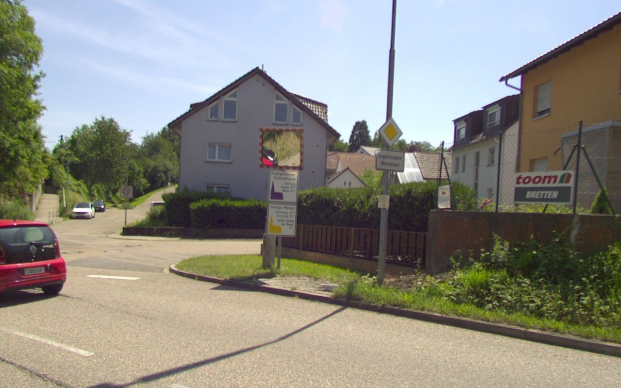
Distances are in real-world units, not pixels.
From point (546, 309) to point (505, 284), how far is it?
79cm

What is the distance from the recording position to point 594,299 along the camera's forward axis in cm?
663

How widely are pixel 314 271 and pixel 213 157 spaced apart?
23.6 meters

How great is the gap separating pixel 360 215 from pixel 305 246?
108 inches

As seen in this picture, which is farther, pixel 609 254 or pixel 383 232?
pixel 383 232

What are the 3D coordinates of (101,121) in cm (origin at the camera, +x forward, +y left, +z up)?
(7684, 3401, 1156)

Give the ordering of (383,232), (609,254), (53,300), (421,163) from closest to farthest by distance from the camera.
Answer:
(609,254) → (53,300) → (383,232) → (421,163)

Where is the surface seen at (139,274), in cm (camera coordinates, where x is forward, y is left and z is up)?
(1229, 449, -205)

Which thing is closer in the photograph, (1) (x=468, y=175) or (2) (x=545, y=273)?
(2) (x=545, y=273)

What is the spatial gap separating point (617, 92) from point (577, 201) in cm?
948

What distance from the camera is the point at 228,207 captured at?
92.5 ft

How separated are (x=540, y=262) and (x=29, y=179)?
33012 mm

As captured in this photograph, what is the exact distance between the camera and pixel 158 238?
2814cm

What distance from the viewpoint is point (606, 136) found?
13.2 metres

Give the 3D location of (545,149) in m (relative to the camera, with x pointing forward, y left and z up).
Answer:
(18.32, -8.38, 1.53)

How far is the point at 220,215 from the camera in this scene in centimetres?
2816

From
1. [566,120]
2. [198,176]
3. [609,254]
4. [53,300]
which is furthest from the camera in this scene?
[198,176]

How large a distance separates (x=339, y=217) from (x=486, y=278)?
20.3 feet

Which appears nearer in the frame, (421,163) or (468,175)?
(468,175)

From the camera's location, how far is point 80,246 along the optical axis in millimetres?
8725

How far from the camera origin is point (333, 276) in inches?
438

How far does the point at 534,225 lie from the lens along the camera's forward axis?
310 inches

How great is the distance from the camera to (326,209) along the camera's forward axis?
14.0 metres
